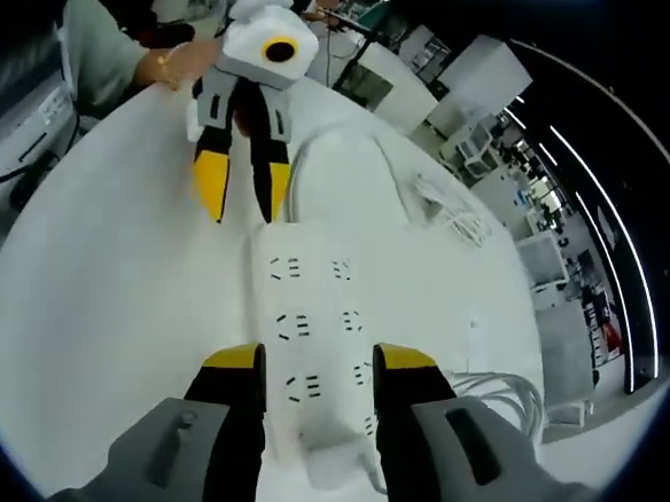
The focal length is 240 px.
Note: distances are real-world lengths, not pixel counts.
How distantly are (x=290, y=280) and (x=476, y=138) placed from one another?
3468 millimetres

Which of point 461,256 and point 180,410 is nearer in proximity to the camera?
point 180,410

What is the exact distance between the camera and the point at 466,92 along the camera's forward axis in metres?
3.135

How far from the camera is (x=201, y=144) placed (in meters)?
0.122

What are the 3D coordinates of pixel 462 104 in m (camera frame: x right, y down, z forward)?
(2.342, -2.577, 3.325)

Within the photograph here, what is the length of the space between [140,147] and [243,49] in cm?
16.0

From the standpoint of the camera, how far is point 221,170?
0.130 metres

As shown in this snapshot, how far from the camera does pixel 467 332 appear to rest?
32.4cm

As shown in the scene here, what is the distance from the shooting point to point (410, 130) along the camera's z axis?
183.1 cm

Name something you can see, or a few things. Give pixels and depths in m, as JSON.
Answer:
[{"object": "power strip", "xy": [317, 346], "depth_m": 0.161}]

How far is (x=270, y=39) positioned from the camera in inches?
4.55

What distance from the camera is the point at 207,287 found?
168 millimetres

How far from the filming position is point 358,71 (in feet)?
4.978

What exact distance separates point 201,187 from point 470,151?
10.973ft

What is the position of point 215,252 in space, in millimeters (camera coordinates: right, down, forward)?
(-99, 2, 184)

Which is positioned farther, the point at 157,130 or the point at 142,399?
the point at 157,130

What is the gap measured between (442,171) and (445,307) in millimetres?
436

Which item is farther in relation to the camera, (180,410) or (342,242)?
(342,242)
